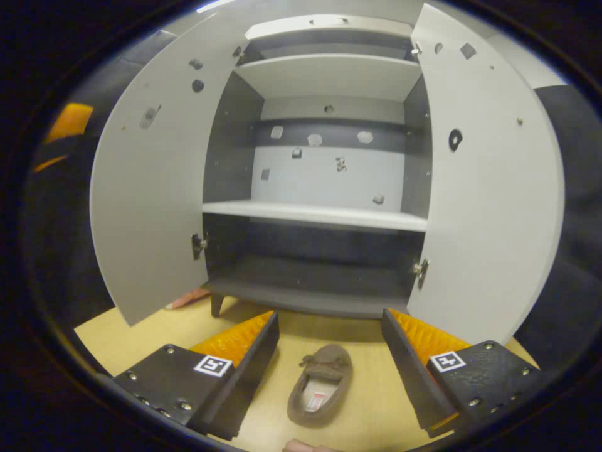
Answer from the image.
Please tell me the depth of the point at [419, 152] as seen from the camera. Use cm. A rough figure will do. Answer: It's about 39 cm away.
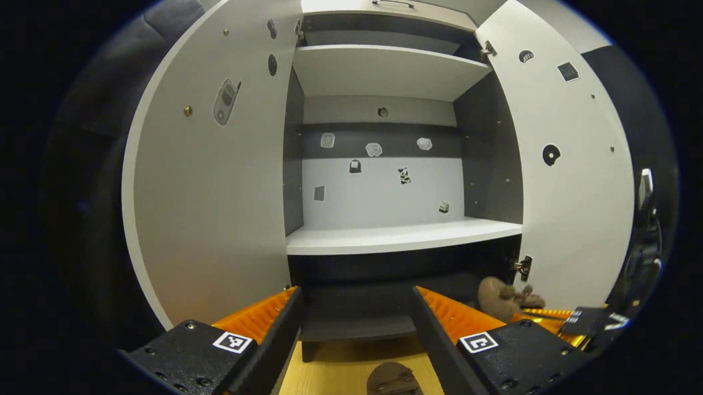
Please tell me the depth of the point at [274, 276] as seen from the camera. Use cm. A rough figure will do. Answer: It's about 25 cm away.
